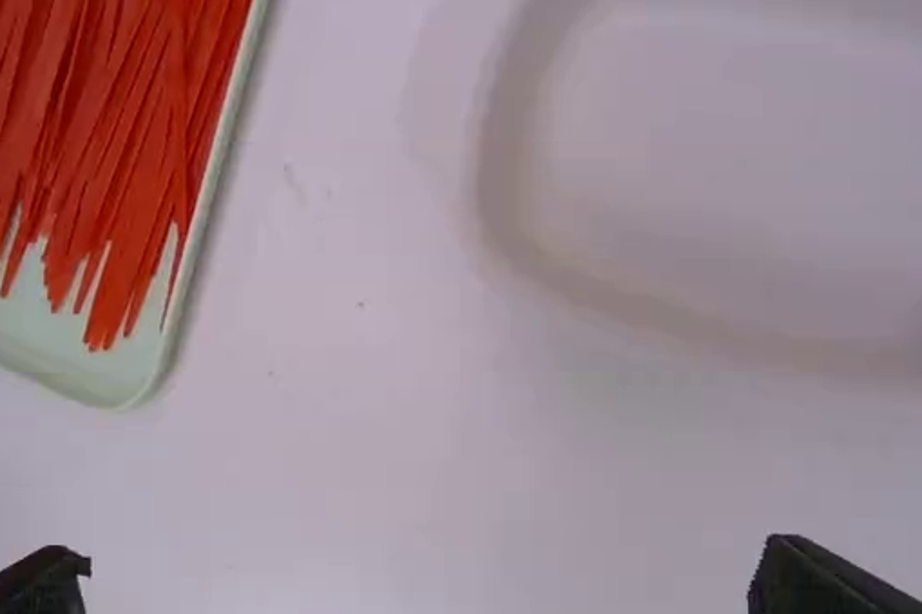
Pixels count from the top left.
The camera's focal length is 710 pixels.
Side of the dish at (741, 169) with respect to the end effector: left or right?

Right.

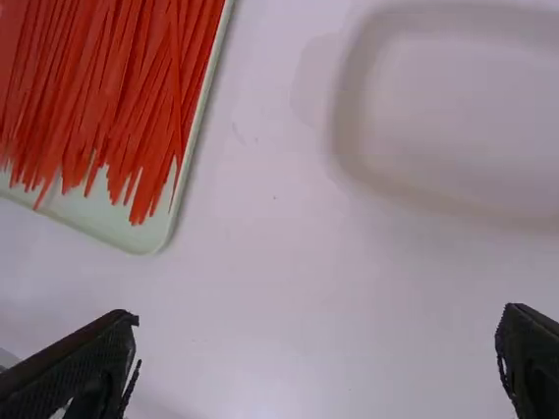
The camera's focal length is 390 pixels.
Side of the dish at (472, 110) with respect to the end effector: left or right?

Right.

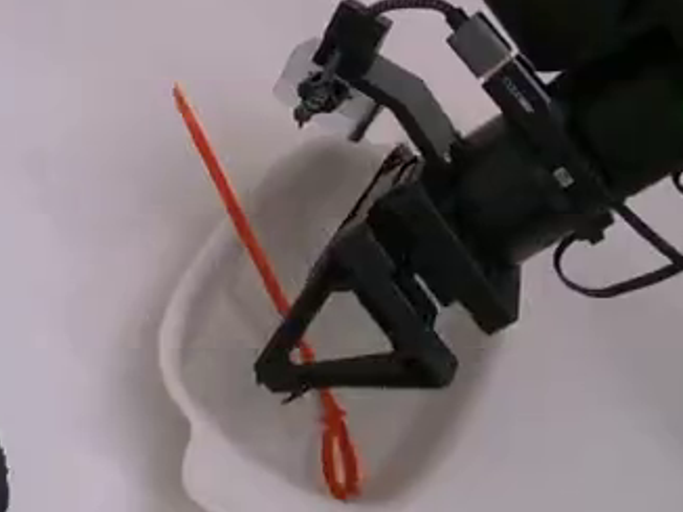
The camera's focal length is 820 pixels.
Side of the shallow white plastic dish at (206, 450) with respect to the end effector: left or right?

Left.

